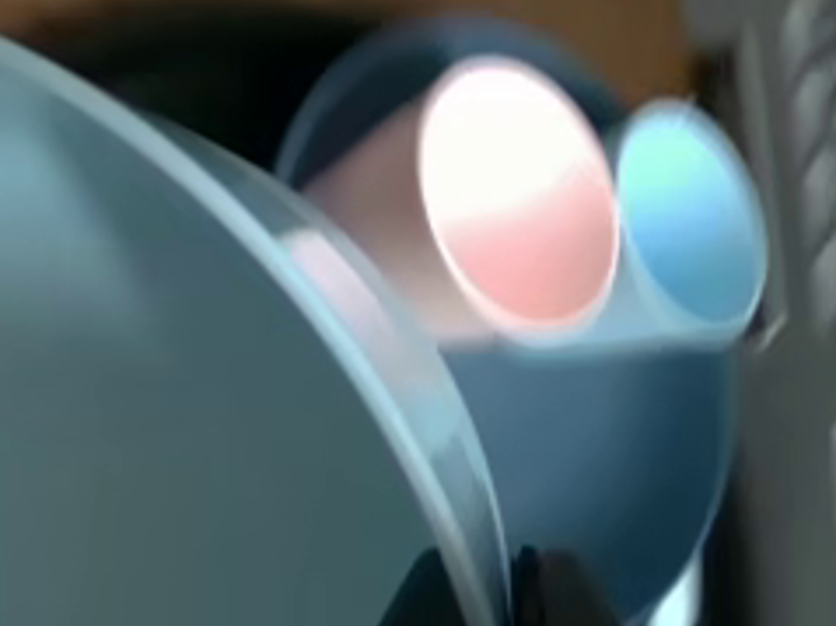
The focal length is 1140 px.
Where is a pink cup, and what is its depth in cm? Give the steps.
Location: (473, 194)
Endpoints: (403, 109), (592, 316)
Size in pixels = √((592 - 403)² + (316 - 109)²) = 280 px
Actual size ≈ 7.9 cm
Distance from the camera = focal length · actual size / size in pixels = 1140 · 7.9 / 280 = 32.2 cm
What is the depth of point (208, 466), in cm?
12.8
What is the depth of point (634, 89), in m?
0.524
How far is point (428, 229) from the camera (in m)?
0.287
